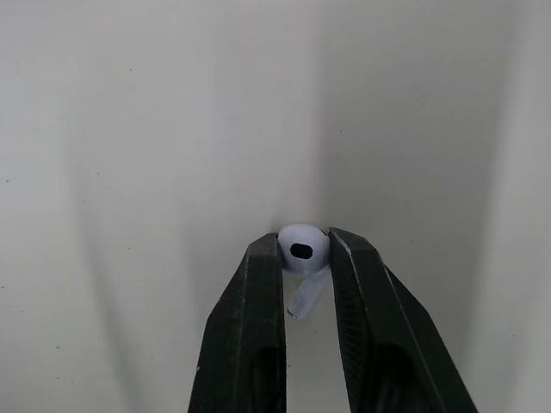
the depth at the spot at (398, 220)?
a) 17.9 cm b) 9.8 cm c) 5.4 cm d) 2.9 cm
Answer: b) 9.8 cm
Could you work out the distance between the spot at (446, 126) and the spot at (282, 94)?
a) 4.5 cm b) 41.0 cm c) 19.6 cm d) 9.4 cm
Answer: a) 4.5 cm
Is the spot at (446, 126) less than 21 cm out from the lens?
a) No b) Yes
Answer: b) Yes
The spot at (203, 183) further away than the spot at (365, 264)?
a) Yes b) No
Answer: a) Yes
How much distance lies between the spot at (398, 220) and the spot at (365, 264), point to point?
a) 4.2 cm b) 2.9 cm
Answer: b) 2.9 cm
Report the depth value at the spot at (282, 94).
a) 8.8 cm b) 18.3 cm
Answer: a) 8.8 cm
